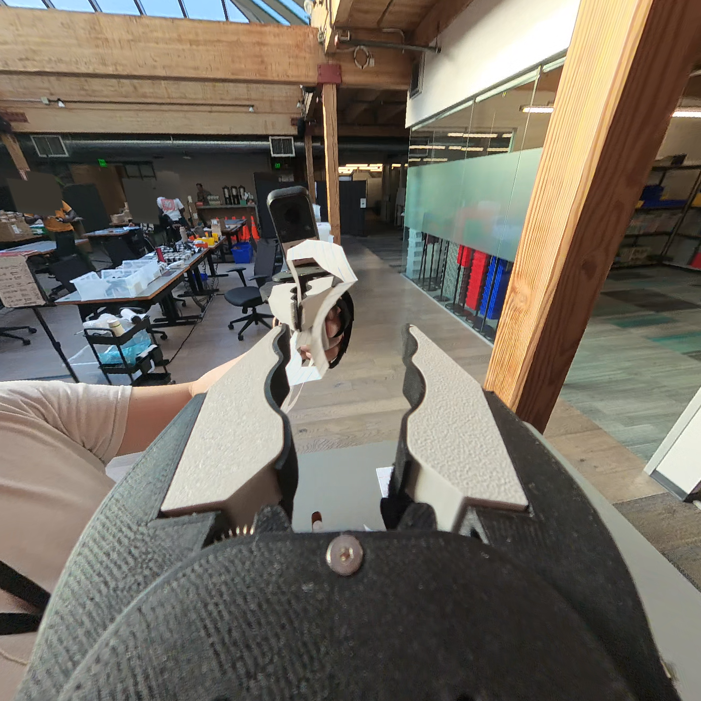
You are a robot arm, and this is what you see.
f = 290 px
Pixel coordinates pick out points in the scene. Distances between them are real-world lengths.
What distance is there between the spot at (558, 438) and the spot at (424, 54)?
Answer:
4.97 meters
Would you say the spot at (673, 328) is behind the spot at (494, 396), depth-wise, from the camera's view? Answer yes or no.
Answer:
yes
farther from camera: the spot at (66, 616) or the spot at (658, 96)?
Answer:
the spot at (658, 96)
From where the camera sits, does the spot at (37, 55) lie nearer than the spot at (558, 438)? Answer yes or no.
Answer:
no
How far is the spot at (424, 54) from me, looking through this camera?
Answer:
3.94 meters
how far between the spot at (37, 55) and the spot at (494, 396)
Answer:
6.35 meters
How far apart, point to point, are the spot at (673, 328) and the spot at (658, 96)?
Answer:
4.52 meters
